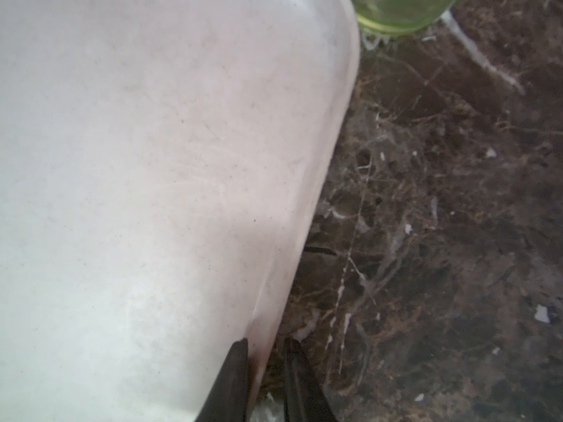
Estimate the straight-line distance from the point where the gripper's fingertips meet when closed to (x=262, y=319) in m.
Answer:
0.01

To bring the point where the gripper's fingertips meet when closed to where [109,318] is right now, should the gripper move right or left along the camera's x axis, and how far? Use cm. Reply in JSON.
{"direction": "left", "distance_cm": 6.3}

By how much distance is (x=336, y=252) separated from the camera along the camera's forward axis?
103 millimetres

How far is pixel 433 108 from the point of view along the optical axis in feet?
0.35

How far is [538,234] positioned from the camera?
109 mm

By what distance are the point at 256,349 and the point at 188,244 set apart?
0.05 metres

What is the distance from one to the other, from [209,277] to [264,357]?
38mm

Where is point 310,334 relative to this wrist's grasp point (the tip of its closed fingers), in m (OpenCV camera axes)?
(0.020, -0.003, 0.010)

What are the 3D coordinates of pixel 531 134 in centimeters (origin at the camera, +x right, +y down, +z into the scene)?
(10.4, -3.0, 10.8)

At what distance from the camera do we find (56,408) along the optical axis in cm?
9.0

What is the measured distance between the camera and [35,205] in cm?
8.9

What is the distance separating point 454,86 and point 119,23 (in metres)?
0.14

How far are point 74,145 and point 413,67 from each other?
142mm

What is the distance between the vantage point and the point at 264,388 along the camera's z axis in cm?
10.1

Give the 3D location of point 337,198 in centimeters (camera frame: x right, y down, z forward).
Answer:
(2.3, -0.5, 10.3)

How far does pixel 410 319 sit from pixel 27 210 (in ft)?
0.54

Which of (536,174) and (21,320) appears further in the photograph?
(536,174)

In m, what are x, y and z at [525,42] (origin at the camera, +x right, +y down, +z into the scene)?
(0.100, -0.065, 0.108)

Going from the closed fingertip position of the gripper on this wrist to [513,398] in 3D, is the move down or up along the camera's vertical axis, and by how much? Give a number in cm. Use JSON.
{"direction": "down", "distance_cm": 2.3}

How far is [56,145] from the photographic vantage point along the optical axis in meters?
0.09

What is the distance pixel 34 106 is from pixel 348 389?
0.17 m

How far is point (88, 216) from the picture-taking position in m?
0.09

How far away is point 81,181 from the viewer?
90 mm
